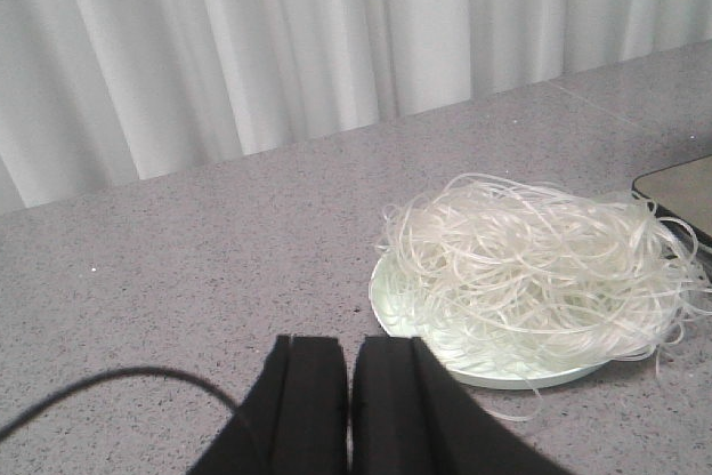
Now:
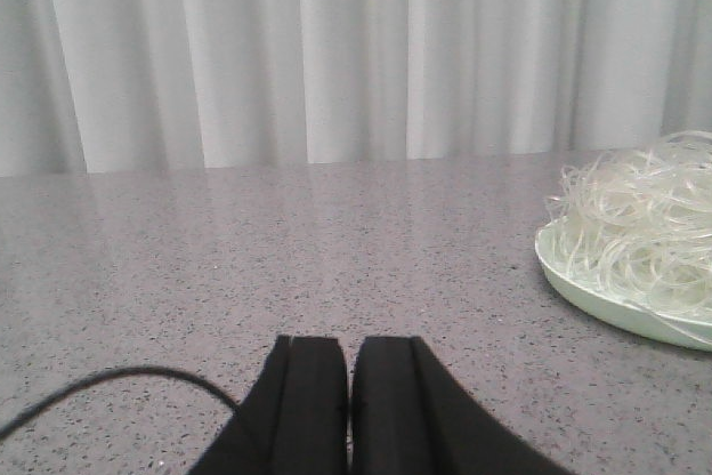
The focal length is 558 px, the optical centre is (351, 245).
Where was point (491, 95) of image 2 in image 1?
[314, 71]
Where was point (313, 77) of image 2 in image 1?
[122, 85]
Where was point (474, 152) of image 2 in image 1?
[309, 129]
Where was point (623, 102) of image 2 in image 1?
[437, 61]
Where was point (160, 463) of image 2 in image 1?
out of view
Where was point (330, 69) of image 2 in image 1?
[139, 73]
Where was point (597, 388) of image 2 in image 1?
hidden
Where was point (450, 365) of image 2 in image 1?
hidden
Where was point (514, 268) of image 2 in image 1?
[356, 308]
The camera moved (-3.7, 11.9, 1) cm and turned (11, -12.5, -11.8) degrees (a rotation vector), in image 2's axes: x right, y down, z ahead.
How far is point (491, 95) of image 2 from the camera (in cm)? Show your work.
Match in image 1: (314, 71)
Lens distortion: small
Corrected for the turn = (314, 71) rotated by (-11, 12.5, 11.8) degrees = (460, 190)
Shift in y = 190 - 95 = 95 px
Pixels from centre = 190 - 245 = -55 px
Depth = (focal length * move down - pixels from centre * move ahead) / shift = (558 * 11.9 - (-55) * 1) / 95 = (6640.2 - (-55)) / 95 = 6695.2 / 95 = 70.5 cm
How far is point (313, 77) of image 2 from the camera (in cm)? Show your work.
Match in image 1: (122, 85)
Lens distortion: small
Corrected for the turn = (122, 85) rotated by (-11, 12.5, 11.8) degrees = (283, 174)
Shift in y = 174 - 77 = 97 px
Pixels from centre = 174 - 245 = -71 px
Depth = (focal length * move down - pixels from centre * move ahead) / shift = (558 * 11.9 - (-71) * 1) / 97 = (6640.2 - (-71)) / 97 = 6711.2 / 97 = 69.2 cm
